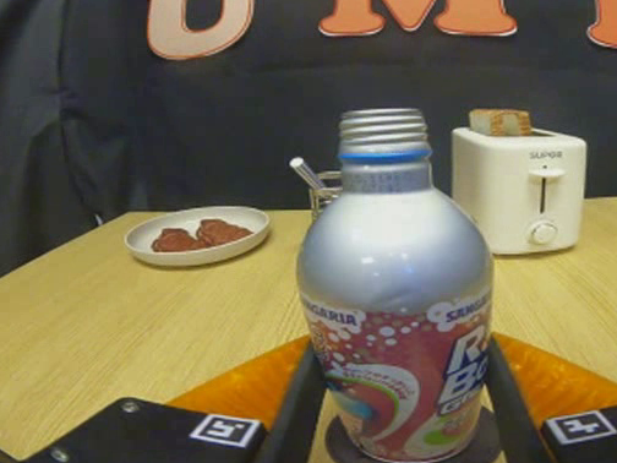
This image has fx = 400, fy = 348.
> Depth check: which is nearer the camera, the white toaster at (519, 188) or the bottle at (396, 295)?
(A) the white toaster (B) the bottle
B
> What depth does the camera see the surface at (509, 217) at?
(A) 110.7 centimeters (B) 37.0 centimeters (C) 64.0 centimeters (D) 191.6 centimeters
B
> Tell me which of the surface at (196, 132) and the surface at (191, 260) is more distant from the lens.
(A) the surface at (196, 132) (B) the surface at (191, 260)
A
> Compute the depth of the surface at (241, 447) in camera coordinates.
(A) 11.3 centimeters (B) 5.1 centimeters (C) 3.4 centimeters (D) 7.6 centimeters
D
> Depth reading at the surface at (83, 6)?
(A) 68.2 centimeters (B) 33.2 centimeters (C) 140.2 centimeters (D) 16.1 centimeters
A
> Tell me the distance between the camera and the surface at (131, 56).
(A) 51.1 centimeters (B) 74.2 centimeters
B
